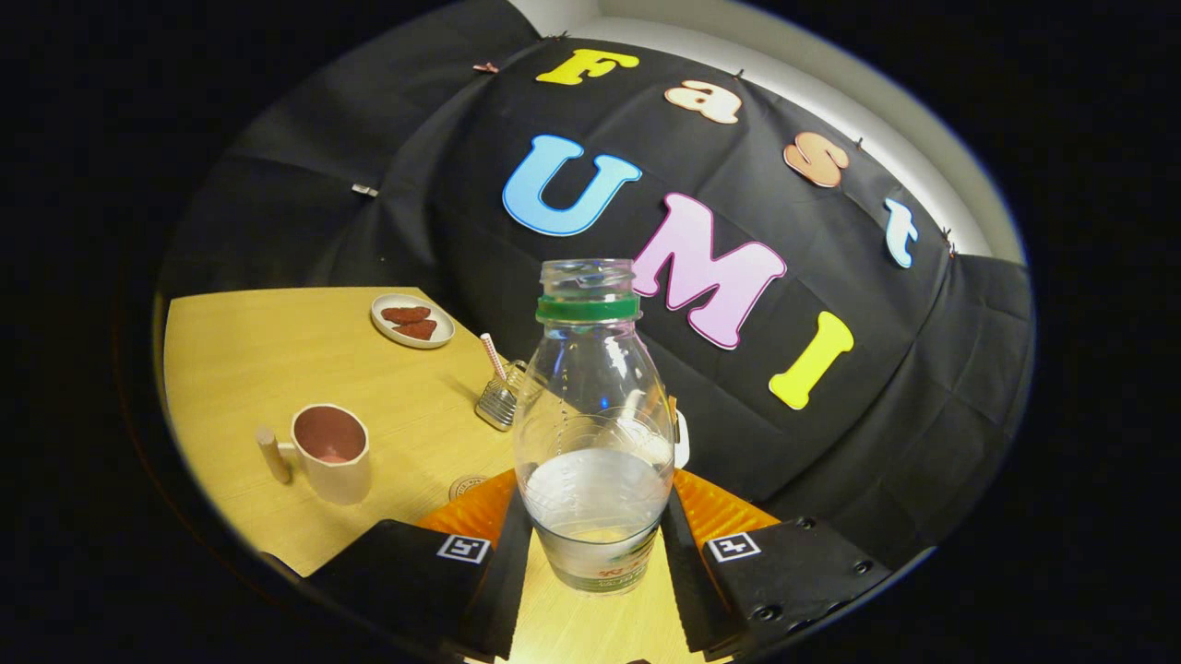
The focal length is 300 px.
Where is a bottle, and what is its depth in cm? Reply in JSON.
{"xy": [592, 430], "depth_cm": 8.7}
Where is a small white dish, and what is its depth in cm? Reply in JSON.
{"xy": [387, 301], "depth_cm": 62.2}
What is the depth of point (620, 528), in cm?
9.0
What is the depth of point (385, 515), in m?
0.201
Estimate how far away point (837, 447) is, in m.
0.660
